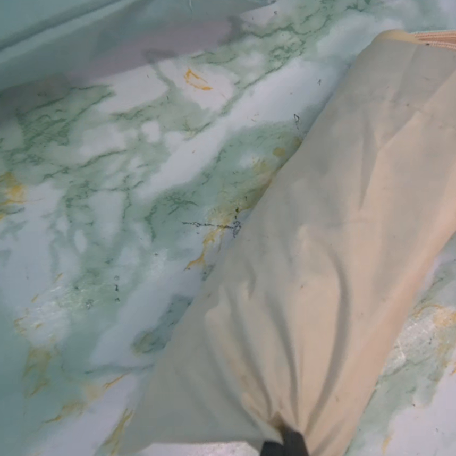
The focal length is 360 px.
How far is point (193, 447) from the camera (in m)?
0.156
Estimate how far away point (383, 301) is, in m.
0.107
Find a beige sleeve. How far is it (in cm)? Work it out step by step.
Position in the image: (357, 237)
Endpoints: (230, 442), (453, 47)
Span in the image = √((453 - 230)² + (442 - 47)²) = 454 px
Actual span ≈ 14.6 cm
Distance = focal length · actual span / span in the image = 360 · 14.6 / 454 = 11.6 cm
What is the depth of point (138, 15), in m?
0.118
